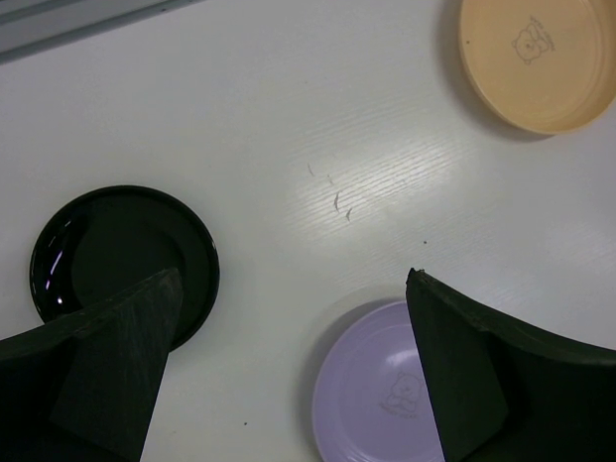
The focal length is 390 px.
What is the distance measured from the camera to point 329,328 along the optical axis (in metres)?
0.374

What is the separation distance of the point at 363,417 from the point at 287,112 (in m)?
0.304

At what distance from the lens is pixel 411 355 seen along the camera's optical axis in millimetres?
388

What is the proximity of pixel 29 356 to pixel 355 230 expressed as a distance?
32.3 cm

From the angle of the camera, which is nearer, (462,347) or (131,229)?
(462,347)

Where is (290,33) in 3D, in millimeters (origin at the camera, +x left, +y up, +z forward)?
(17, 185, 362)

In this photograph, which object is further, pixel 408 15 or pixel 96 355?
pixel 408 15

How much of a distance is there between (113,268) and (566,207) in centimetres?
45.9

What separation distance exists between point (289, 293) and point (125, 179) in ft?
0.584

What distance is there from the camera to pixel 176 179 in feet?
1.136

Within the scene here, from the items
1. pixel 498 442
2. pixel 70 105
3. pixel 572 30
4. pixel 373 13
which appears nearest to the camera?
pixel 498 442

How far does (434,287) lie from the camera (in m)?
0.121

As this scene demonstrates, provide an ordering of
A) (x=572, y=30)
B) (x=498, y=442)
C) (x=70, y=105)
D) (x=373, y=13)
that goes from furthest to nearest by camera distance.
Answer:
1. (x=572, y=30)
2. (x=373, y=13)
3. (x=70, y=105)
4. (x=498, y=442)

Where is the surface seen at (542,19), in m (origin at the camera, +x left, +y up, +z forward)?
(-0.247, 0.223, 0.404)

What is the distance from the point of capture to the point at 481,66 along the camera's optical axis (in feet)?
1.281

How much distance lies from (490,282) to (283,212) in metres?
0.228

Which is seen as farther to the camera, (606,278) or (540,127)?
(606,278)

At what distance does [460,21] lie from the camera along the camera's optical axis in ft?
1.232

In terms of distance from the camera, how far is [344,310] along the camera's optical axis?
37.6 cm

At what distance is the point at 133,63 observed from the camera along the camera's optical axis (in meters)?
0.337

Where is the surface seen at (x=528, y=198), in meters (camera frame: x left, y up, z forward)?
(-0.234, 0.034, 0.409)

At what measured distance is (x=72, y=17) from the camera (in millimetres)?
329

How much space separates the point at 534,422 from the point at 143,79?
0.368 m
